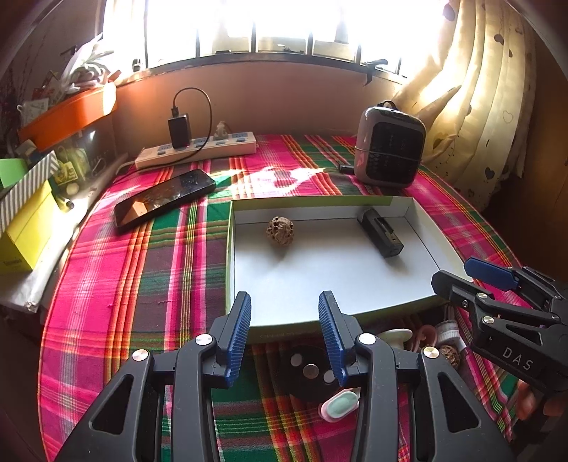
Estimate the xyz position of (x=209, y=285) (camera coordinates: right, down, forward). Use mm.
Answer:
(-70, 41, 194)

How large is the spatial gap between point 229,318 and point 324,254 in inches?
5.98

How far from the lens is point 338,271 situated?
0.211 meters

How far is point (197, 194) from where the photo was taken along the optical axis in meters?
0.288

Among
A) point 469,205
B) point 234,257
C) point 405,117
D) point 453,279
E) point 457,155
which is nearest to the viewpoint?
point 453,279

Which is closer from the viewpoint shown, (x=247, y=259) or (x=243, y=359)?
(x=243, y=359)

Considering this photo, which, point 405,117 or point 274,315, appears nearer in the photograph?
point 274,315

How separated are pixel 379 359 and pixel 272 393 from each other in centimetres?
10.5

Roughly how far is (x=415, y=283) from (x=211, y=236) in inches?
9.14

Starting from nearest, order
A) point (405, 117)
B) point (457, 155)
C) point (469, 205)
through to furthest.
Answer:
point (405, 117) < point (469, 205) < point (457, 155)

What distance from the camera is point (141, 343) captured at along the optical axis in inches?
5.70

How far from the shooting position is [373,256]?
22.6cm

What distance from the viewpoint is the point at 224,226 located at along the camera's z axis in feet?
0.822

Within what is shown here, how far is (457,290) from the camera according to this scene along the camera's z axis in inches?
4.24

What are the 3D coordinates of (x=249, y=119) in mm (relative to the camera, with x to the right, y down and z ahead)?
(-89, -309, 490)

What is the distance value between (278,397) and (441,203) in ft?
1.335

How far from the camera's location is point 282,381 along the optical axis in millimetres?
138

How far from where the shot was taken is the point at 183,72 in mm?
370

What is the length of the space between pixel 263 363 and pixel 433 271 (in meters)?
0.210

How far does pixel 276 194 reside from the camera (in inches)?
11.82

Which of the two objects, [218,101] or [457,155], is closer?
[218,101]

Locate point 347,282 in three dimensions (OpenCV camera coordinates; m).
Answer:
(0.062, 0.040, 0.203)

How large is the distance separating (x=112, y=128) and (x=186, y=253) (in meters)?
0.484
